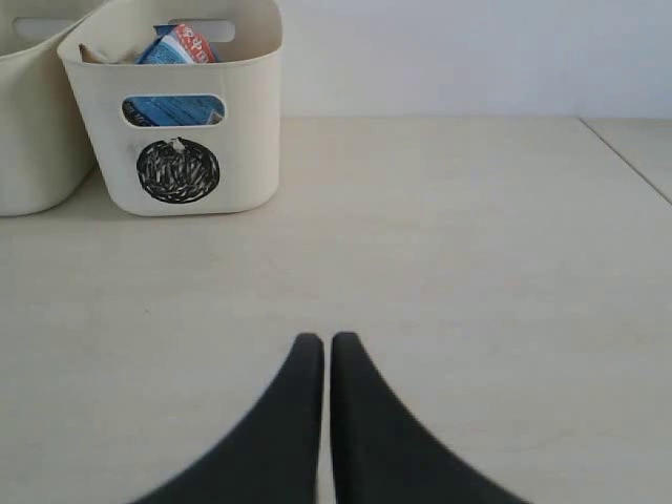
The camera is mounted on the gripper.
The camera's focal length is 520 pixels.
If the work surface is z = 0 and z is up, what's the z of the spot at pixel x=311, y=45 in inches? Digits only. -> 3.6
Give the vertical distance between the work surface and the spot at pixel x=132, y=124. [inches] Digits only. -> 3.7
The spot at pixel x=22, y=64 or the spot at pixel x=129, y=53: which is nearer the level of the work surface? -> spot at pixel x=129, y=53
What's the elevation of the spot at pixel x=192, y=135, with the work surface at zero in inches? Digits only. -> 3.4
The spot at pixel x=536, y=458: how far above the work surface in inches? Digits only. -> 0.0
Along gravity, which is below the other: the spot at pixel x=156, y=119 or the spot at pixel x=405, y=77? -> spot at pixel x=405, y=77
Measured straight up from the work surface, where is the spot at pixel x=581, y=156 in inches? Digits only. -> 0.0
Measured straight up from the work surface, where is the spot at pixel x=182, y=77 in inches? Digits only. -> 5.3
